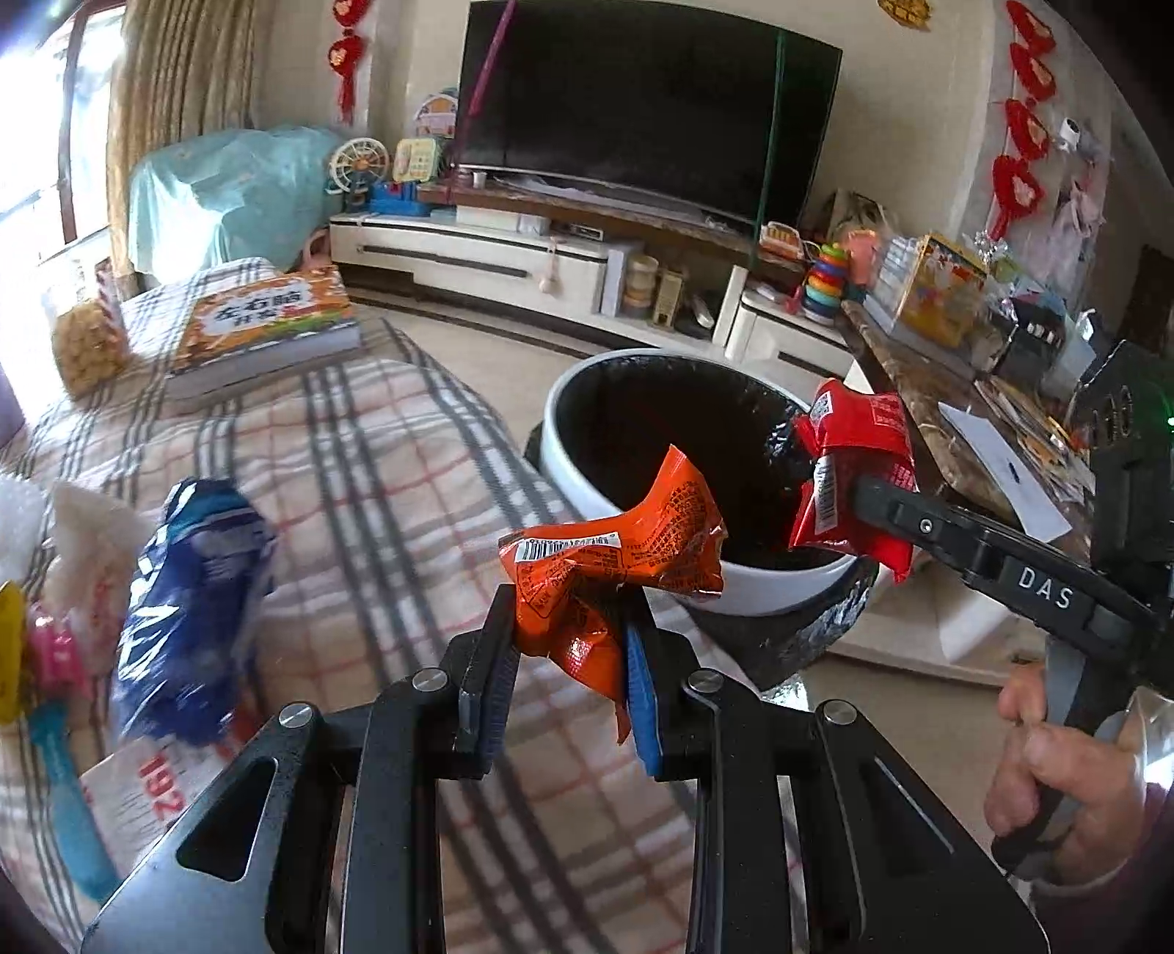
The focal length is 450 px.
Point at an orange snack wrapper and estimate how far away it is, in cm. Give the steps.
Position in the image: (666, 544)
Edge pixels: (547, 655), (704, 481)
Size in pixels = √((704 - 547)² + (655 - 481)²) = 234 px
Physical size ≈ 5.4 cm
Depth = focal length · physical size / size in pixels = 450 · 5.4 / 234 = 10.4 cm
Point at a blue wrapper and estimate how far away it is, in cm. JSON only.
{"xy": [202, 581], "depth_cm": 10.4}
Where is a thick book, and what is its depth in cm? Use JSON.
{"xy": [254, 332], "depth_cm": 27.8}
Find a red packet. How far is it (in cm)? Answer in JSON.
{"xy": [853, 435], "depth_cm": 15.5}
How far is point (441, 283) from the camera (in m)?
1.444
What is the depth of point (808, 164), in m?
0.920
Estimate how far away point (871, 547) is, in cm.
15.6
